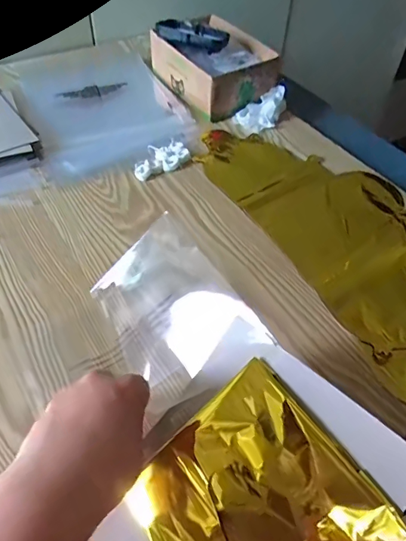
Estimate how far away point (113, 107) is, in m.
0.65
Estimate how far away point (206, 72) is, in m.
0.64
